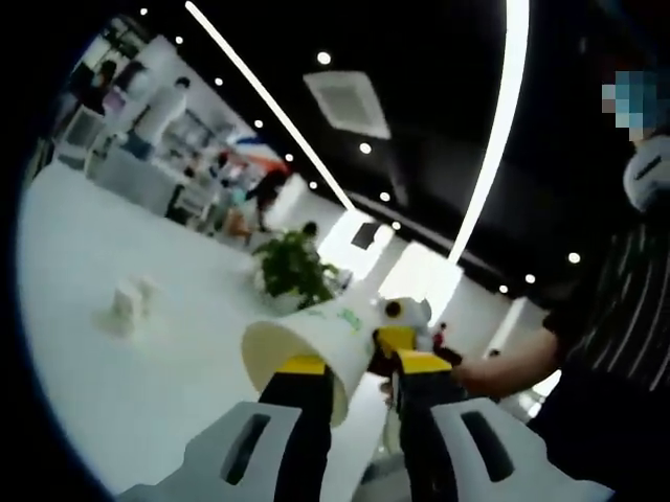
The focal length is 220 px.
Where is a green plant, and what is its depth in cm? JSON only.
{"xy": [291, 266], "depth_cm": 74.6}
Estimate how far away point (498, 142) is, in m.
1.49
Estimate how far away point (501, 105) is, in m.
1.16
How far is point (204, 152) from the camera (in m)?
3.40
